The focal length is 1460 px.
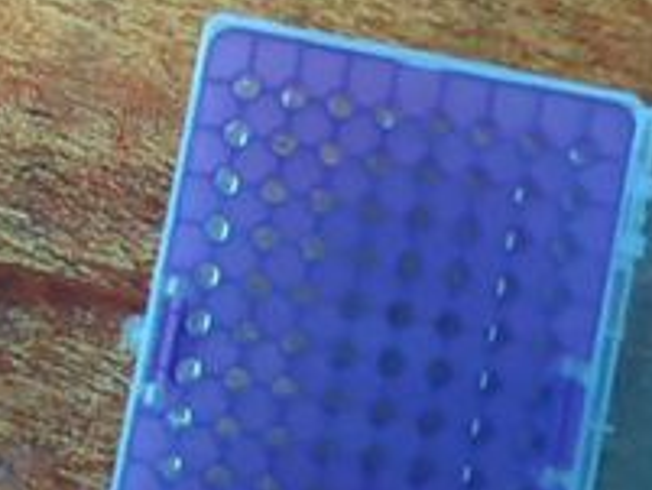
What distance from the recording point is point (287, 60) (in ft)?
0.88

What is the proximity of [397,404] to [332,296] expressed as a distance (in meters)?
0.02

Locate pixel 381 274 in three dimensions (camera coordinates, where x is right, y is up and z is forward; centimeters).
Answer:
(1.0, -0.5, 26.9)

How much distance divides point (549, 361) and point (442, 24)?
84 mm

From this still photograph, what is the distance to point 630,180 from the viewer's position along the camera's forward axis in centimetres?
27.2

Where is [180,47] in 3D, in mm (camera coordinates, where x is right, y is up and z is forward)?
(-31, 43, 313)

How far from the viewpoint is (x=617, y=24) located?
1.051ft

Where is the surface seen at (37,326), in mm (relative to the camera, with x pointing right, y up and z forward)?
(-62, -17, 310)

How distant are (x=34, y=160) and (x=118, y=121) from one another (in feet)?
0.07

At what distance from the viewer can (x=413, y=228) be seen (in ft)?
0.88

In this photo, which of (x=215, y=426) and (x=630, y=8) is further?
(x=630, y=8)

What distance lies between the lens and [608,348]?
27.2 cm

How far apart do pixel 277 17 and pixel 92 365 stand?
85 mm

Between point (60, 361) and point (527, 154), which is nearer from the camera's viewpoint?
point (527, 154)

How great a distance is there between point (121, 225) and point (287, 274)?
2.29 inches

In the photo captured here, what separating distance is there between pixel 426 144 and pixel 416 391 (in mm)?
45

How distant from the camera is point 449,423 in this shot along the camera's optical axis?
10.60 inches

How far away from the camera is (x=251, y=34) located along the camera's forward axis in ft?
0.88

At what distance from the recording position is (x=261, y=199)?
0.27m

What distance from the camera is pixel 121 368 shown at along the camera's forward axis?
31.1 cm
